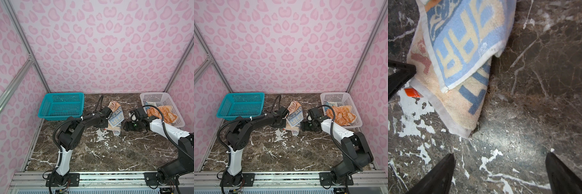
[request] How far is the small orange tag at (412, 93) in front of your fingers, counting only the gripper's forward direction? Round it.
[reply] 0.12m more.
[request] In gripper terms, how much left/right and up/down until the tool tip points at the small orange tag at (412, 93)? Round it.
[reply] The offset is 0.15m to the left and 0.01m up.
